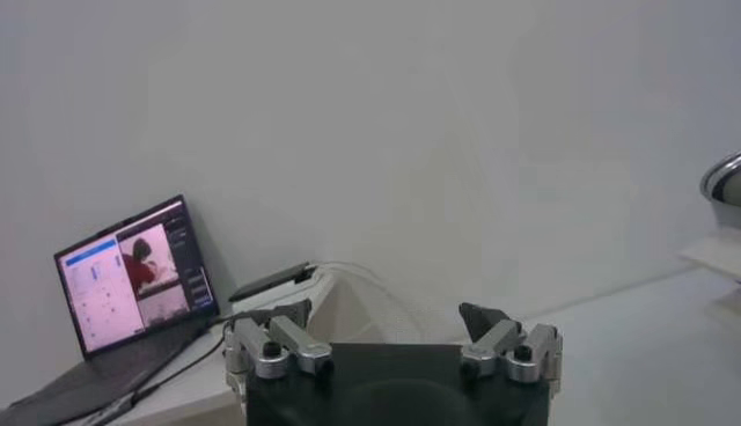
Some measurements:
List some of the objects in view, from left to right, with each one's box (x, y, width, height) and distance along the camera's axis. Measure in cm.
- black laptop: [0, 196, 219, 229], 80.5 cm
- black flat device: [228, 262, 88, 40], 70.2 cm
- silver metal bowl: [700, 152, 41, 76], 37.0 cm

